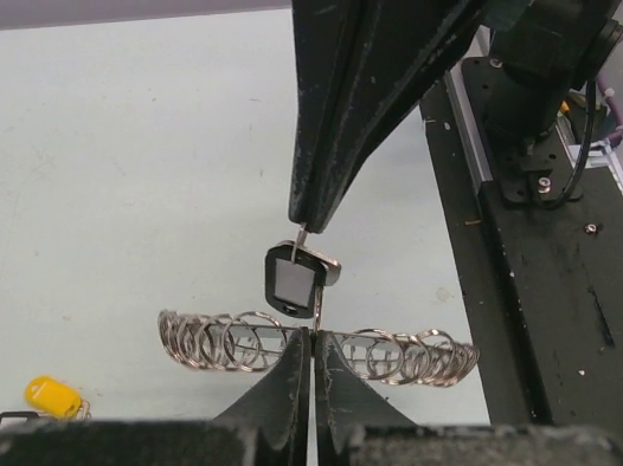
What's the grasp width for the yellow key?
A. 4 cm
B. 2 cm
=> B
How far away does the black-rimmed key tag at (291, 283) sit from the point where this was shot?
A. 5 cm
B. 9 cm
C. 16 cm
D. 30 cm
=> C
What's the 3D distance the yellow key at (51, 396) to the black-rimmed key tag at (291, 283)?
A. 27 cm
B. 41 cm
C. 64 cm
D. 17 cm
=> A
